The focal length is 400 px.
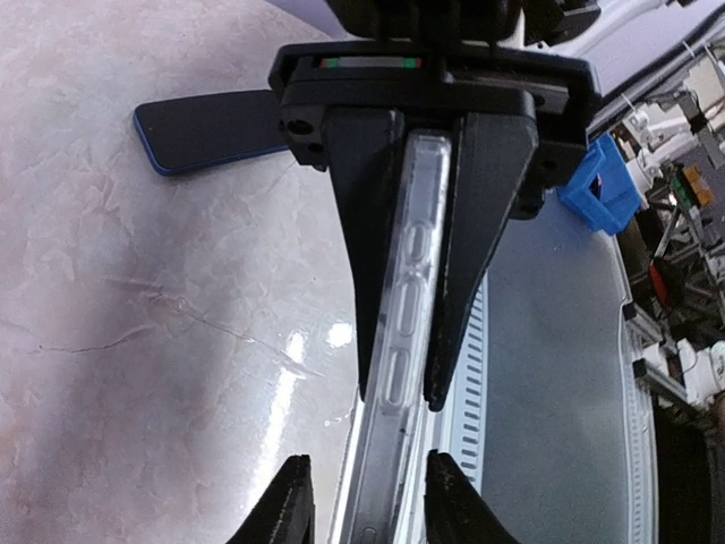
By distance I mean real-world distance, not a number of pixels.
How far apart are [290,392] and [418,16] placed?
221 mm

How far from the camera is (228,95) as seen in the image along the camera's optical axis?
1.036 feet

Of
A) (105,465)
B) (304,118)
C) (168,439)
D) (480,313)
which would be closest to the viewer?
(304,118)

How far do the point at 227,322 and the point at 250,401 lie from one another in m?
0.052

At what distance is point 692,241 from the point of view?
2628mm

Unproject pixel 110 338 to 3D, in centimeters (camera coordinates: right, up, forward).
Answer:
(-14.5, -3.8, 19.6)

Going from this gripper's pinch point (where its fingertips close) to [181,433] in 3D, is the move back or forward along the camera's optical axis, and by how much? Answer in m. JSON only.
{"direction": "forward", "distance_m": 0.103}

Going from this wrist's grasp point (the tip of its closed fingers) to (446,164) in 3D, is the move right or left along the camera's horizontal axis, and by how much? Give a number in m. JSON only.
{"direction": "right", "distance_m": 0.018}

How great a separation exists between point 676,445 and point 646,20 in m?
0.816

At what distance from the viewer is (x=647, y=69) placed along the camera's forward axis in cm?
46.9

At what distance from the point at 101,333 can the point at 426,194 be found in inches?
8.01

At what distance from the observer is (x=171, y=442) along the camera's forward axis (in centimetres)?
19.2

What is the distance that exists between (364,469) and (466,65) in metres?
0.106

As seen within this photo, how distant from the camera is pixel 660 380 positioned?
1.850ft

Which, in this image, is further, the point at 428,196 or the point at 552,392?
the point at 552,392

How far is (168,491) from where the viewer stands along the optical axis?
178 millimetres

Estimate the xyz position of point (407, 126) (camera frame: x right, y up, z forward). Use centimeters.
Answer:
(1.1, 3.9, 10.1)

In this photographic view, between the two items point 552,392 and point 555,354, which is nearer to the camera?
point 552,392

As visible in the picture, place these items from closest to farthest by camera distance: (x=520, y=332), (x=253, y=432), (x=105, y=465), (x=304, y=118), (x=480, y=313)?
(x=304, y=118)
(x=105, y=465)
(x=253, y=432)
(x=480, y=313)
(x=520, y=332)

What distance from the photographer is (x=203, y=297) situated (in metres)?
0.241

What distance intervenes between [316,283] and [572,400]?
337 millimetres

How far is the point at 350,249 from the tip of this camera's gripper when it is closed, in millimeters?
57

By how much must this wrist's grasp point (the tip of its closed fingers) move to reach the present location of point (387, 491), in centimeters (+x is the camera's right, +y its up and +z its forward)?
(0.3, 0.8, -2.4)

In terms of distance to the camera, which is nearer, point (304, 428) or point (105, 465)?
point (105, 465)

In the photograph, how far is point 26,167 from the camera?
199mm

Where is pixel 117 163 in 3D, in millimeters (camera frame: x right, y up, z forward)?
(-176, 78, 242)

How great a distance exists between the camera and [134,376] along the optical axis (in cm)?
19.6
